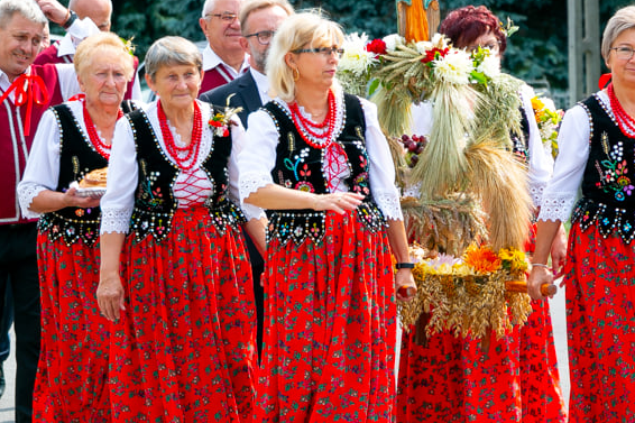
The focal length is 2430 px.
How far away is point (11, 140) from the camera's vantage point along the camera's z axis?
11.9m

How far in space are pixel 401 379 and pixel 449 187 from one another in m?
1.01

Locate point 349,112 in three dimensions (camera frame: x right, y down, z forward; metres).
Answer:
(0.13, -0.40, 9.83)

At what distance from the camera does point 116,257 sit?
10.2 m

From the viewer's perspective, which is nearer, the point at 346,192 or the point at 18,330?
the point at 346,192

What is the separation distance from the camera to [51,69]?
12.4 m

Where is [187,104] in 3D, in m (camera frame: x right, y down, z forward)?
(-0.55, -0.45, 10.34)

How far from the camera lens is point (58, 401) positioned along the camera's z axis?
11.4 m

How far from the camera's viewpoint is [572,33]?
29567 mm

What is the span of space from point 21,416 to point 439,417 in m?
2.21

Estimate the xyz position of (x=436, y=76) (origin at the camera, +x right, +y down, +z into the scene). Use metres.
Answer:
(0.53, -0.60, 10.81)

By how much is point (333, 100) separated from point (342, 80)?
1.22 m

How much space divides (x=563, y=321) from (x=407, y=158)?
8.65m

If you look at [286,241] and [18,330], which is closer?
[286,241]

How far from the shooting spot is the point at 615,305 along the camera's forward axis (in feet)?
32.9

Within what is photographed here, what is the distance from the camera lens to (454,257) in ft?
35.1

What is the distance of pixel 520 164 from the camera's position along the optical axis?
11.0 m

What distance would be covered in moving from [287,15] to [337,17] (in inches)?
991

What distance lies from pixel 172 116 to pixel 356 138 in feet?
3.34

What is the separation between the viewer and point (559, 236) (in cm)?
1090
